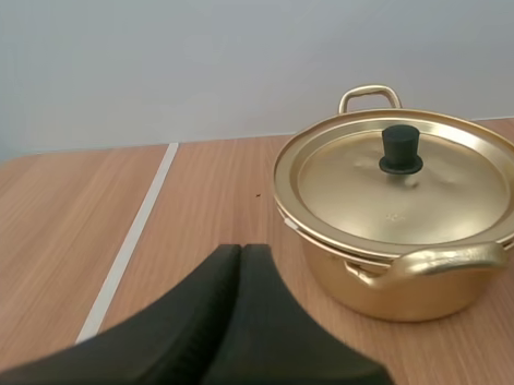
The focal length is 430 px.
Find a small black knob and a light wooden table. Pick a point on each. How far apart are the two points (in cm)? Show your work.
Small black knob: pixel (401, 149), depth: about 26.3 cm
Light wooden table: pixel (32, 224), depth: about 38.5 cm
Offset across the image: about 31.2 cm
Depth offset = 38.5 - 26.3 = 12.2 cm
Distance = sqrt(offset across the image^2 + depth offset^2) = sqrt(31.2^2 + 12.2^2) = 33.5 cm
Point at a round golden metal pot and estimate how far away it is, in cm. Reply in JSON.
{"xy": [413, 272], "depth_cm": 19.3}
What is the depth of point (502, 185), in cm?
26.0
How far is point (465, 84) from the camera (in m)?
0.46
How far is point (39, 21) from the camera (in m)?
0.42
